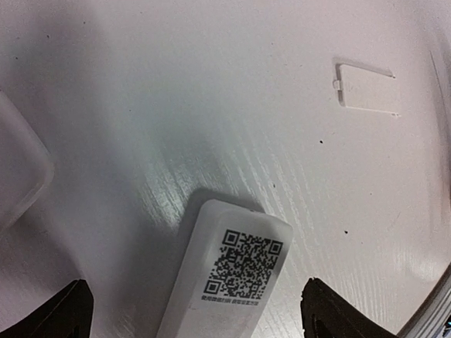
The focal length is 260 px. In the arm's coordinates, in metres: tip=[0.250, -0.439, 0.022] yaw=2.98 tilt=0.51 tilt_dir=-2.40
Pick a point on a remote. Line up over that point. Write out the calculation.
Remote: at (219, 307)
Spot straight below the gripper: (195, 299)
Gap right in the picture: about 0.007 m
Gap up in the picture: about -0.001 m
Picture right, in the arm's axes = (cos(yaw), sin(yaw)) = (cos(2.98), sin(2.98)) = (-0.987, 0.161)
Picture up, in the arm's axes = (-sin(yaw), cos(yaw)) = (-0.161, -0.987)
Move = gap right * picture right + gap up * picture up = 0.007 * (-0.987, 0.161) + (-0.001) * (-0.161, -0.987) = (-0.007, 0.002) m
Goal = tip + move = (0.250, -0.439) + (-0.007, 0.002) = (0.243, -0.437) m
Distance to move = sqrt((-0.007)^2 + 0.002^2) = 0.007 m
Already lined up (within 0.02 m)? 0.007 < 0.02, so yes
